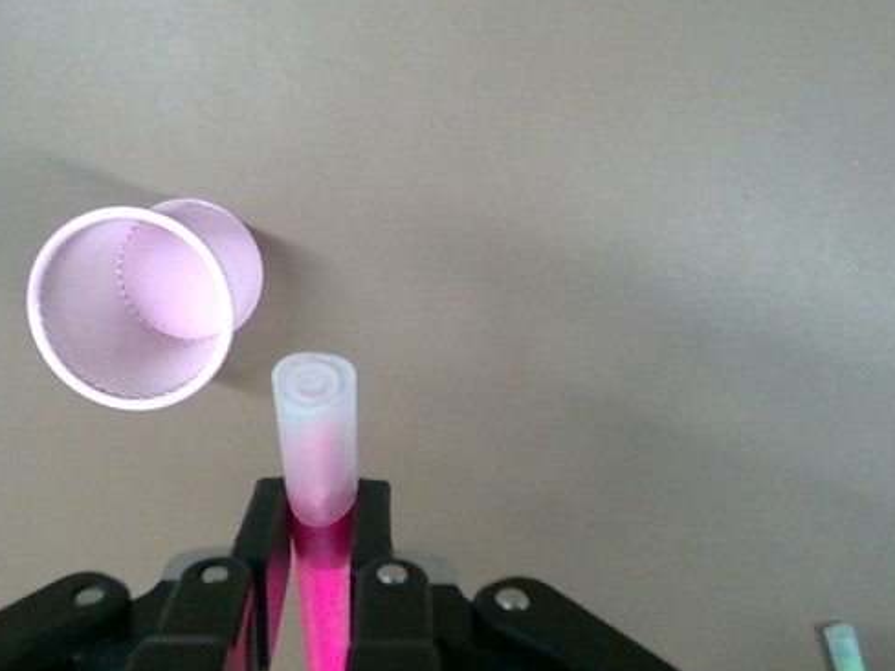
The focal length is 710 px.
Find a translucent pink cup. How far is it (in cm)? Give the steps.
Pixel: (142, 294)
Edge pixels: (30, 321), (259, 291)
Size in pixels = sqrt((259 - 30)**2 + (321 - 291)**2) = 231 px
True size ~ 11.8 cm
Distance = focal length * true size / size in pixels = 710 * 11.8 / 231 = 36.3 cm
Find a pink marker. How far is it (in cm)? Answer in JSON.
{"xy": [312, 384], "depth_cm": 13.7}
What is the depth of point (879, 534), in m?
0.413
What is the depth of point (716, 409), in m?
0.402
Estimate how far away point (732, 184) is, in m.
0.377
